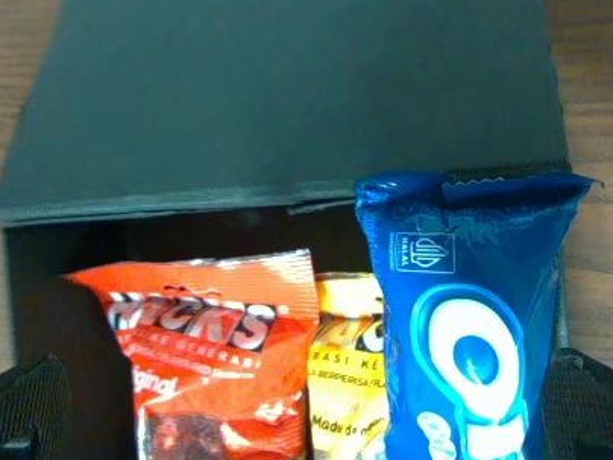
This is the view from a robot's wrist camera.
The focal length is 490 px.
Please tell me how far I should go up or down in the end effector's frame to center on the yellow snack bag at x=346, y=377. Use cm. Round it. Down by 6cm.
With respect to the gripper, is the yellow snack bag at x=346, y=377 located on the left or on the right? Right.
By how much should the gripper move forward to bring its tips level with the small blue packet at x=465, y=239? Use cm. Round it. 4cm.
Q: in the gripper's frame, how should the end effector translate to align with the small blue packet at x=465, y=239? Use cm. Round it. Right by 4cm, then up by 1cm.
